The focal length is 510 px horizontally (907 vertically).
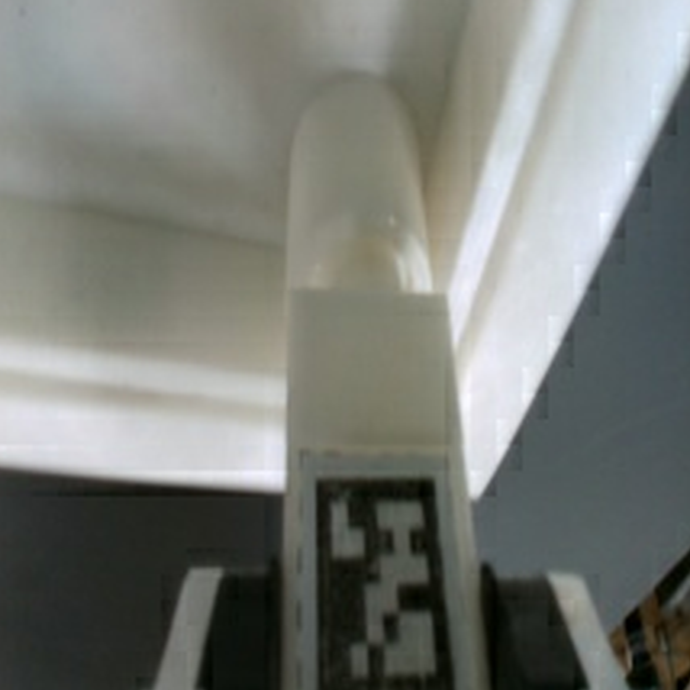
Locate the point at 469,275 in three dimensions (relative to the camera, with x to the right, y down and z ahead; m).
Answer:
(0.027, -0.009, 0.112)

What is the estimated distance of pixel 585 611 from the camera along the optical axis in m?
0.077

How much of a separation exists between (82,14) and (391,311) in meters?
0.078

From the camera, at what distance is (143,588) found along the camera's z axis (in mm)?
242

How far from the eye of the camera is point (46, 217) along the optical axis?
0.130 metres

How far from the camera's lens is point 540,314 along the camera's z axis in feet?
0.387

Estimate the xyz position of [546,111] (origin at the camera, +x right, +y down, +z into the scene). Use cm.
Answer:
(3.7, -2.4, 9.2)

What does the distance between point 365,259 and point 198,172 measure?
5.1 centimetres

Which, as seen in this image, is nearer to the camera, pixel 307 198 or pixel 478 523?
pixel 307 198

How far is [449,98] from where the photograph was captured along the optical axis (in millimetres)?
120

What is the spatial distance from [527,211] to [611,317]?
80 mm

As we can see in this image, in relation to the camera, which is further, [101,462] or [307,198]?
[101,462]

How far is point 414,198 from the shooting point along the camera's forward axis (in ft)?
0.362

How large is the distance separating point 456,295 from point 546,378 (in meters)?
0.080

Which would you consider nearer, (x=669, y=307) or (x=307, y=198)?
(x=307, y=198)

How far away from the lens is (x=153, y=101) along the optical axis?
0.391ft

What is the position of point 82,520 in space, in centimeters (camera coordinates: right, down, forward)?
(-10.8, 4.0, 21.0)

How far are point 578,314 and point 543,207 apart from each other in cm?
7.1

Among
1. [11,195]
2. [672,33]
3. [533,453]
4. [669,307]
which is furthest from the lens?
[533,453]

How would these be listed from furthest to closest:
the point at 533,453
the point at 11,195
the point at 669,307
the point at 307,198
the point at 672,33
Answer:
the point at 533,453, the point at 669,307, the point at 11,195, the point at 307,198, the point at 672,33

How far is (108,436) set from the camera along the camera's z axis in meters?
0.134

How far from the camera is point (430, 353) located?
0.080 meters
